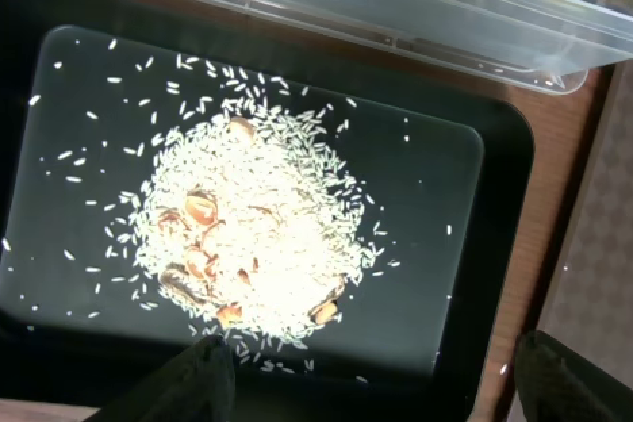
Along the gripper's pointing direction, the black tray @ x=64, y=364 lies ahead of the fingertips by 3.8 inches.
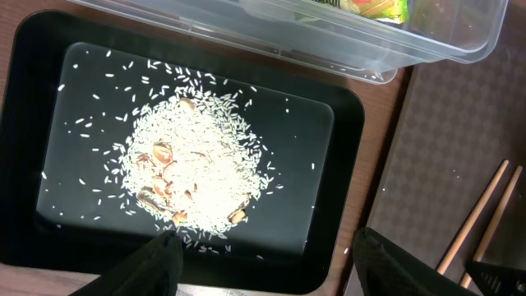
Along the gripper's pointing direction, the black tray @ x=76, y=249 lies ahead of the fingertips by 3.7 inches.
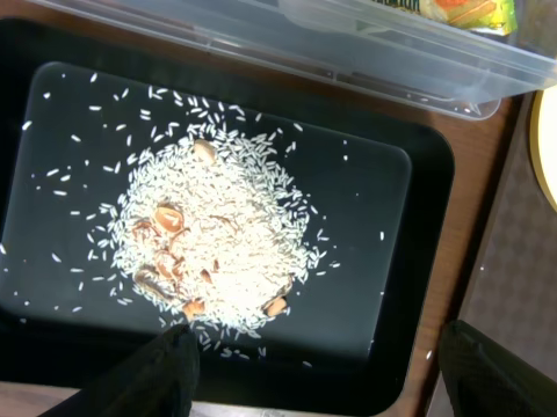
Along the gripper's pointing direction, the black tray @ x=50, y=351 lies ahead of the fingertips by 3.8 inches.
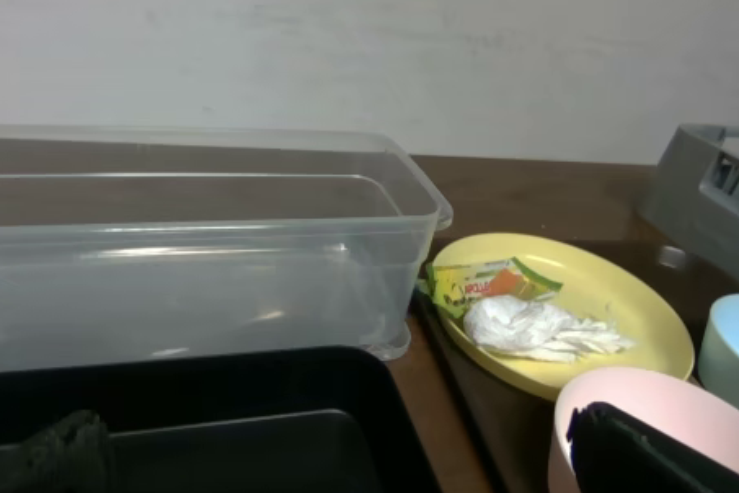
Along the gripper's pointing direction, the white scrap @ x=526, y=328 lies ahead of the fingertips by 8.4 inches.
